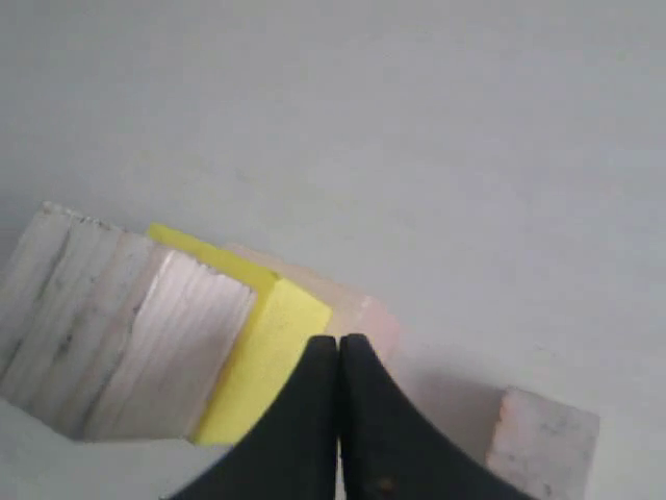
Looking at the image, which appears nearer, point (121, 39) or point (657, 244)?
point (657, 244)

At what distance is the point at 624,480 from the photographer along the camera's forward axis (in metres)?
0.234

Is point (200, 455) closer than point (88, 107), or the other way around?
point (200, 455)

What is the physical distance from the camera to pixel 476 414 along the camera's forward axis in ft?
0.859

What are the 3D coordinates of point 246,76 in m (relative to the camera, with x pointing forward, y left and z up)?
(0.390, 0.064, 0.116)

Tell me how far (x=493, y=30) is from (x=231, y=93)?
19.0 cm

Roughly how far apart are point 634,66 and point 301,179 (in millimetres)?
206

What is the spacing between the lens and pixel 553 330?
26.3 centimetres

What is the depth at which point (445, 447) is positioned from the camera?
0.240 feet

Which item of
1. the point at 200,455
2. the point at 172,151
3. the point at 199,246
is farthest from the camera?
the point at 172,151

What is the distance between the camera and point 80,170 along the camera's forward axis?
417 millimetres

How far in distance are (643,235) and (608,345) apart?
0.194 feet

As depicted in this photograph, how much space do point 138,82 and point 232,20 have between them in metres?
0.093

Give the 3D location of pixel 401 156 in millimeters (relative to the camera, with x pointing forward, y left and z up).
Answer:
(323, -44, 46)

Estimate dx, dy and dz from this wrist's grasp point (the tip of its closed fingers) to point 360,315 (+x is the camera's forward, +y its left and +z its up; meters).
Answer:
(0.100, -0.011, -0.003)

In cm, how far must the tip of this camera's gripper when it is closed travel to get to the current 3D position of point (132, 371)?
5.1

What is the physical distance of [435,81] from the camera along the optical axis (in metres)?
0.333

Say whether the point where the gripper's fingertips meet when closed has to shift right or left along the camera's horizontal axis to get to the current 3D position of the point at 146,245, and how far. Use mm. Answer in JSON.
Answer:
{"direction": "left", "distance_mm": 48}

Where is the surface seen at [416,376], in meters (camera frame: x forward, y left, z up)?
(0.277, -0.046, -0.079)

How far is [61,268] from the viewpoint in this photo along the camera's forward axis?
13.4 cm

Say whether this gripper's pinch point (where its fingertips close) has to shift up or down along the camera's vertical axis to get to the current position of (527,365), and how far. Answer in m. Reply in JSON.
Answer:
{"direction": "down", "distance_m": 0.035}

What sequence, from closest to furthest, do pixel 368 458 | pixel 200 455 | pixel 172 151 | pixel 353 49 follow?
1. pixel 368 458
2. pixel 200 455
3. pixel 353 49
4. pixel 172 151

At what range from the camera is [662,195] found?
267 mm

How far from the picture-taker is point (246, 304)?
16.3 cm

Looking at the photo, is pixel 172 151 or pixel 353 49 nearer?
pixel 353 49

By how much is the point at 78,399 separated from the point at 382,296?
7.80 inches

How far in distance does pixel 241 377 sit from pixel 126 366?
52 mm
